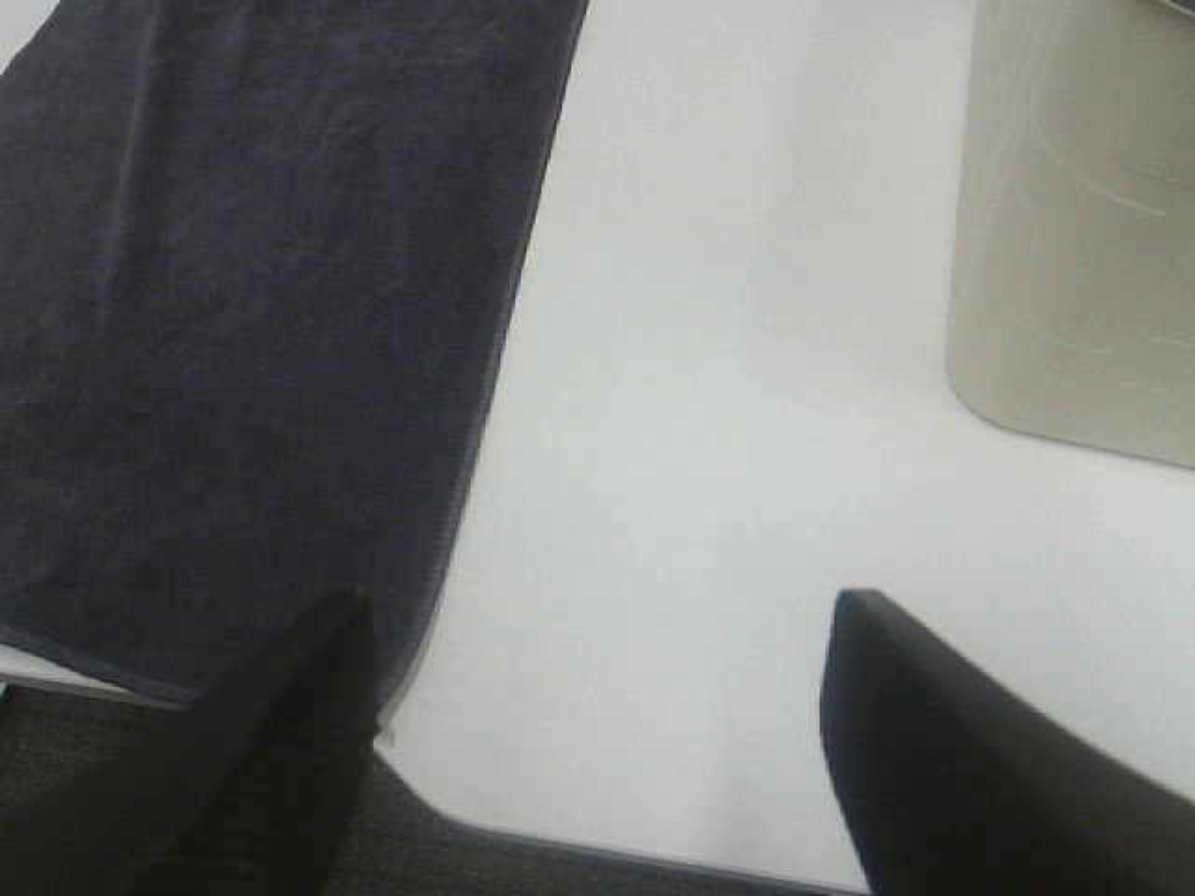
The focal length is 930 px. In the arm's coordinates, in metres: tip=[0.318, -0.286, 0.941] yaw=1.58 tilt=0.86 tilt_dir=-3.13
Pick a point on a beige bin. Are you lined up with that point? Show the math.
Beige bin: at (1082, 224)
Spot straight below the gripper: (583, 824)
Gap right in the image ≈ 0.158 m
Gap up in the image ≈ 0.166 m
Image right, in the arm's axes = (cos(yaw), sin(yaw)) = (cos(1.58), sin(1.58)) = (-0.009, 1.000)
Image up, in the arm's axes = (-sin(yaw), cos(yaw)) = (-1.000, -0.009)
Move = gap right × image right + gap up × image up = 0.158 × (-0.009, 1.000) + 0.166 × (-1.000, -0.009) = (-0.167, 0.157) m
New position = tip + move = (0.318, -0.286) + (-0.167, 0.157) = (0.151, -0.129) m
Length of the move = √((-0.167)² + 0.157²) = 0.229 m
Lined up (within 0.02 m)? 0.229 ≥ 0.02, so no
